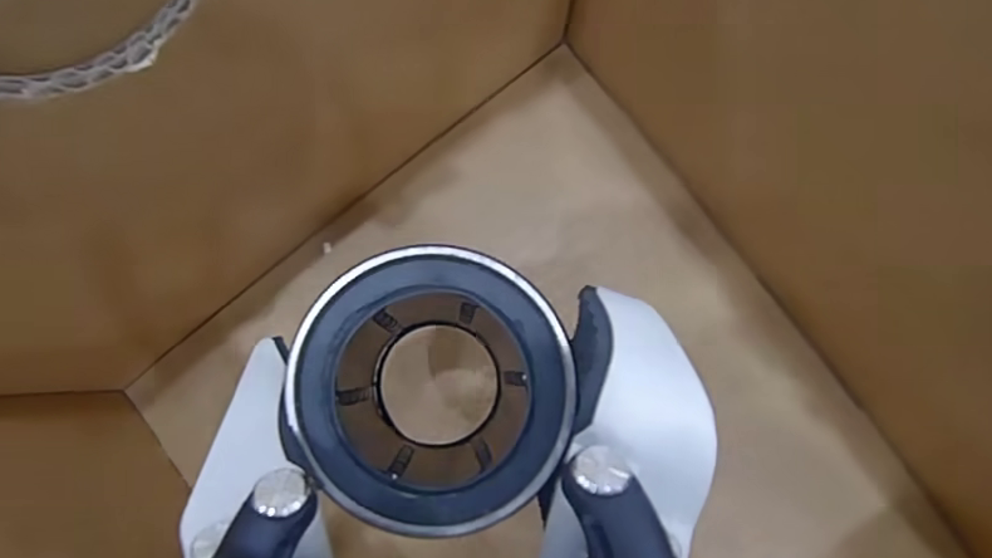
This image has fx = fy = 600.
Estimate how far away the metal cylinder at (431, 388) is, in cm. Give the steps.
Real span ~ 4.9 cm
Endpoints: (415, 537), (447, 246)
Span in the image = sqrt((447 - 415)**2 + (537 - 246)**2) = 293 px
Depth = focal length * real span / span in the image = 600 * 4.9 / 293 = 10.0 cm
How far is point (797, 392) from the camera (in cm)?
20.8
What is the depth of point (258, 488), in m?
0.090
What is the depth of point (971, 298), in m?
0.128
